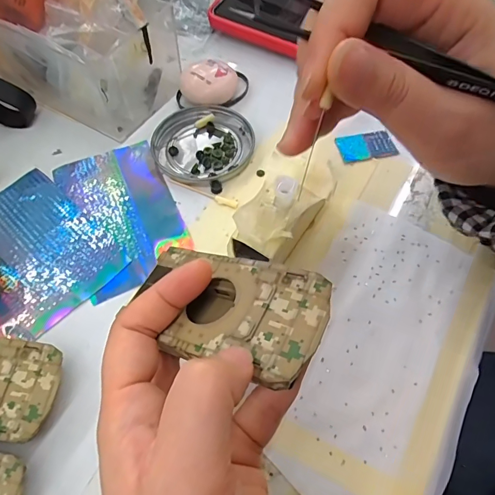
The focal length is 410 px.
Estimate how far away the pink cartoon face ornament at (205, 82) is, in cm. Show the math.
Endpoints: (180, 82), (238, 82)
Real size ≈ 4.9 cm
Size in the image = 238 - 180 = 58 px
Distance = focal length * real size / size in the image = 410 * 4.9 / 58 = 34.6 cm
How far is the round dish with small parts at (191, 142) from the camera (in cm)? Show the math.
Endpoints: (149, 144), (255, 144)
Real size ≈ 8.4 cm
Size in the image = 255 - 149 = 106 px
Distance = focal length * real size / size in the image = 410 * 8.4 / 106 = 32.5 cm
